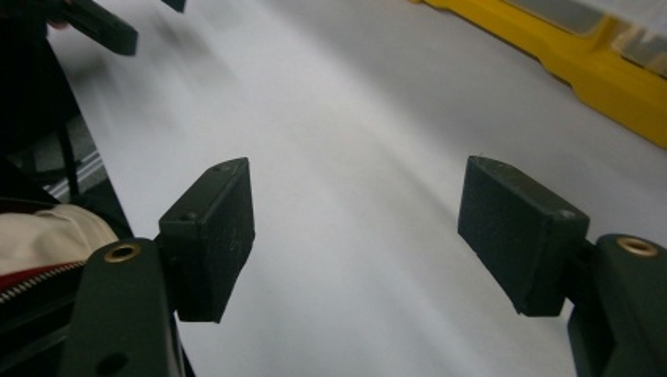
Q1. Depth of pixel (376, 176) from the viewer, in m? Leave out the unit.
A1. 0.213

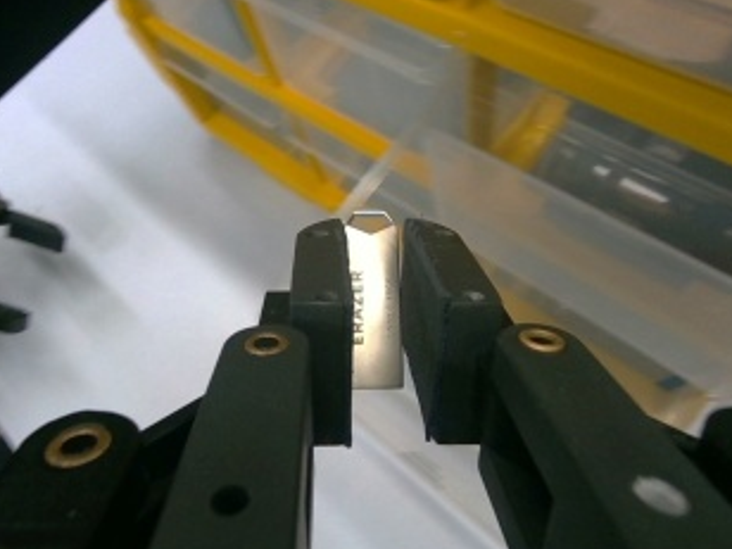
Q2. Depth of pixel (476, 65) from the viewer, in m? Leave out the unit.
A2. 0.166

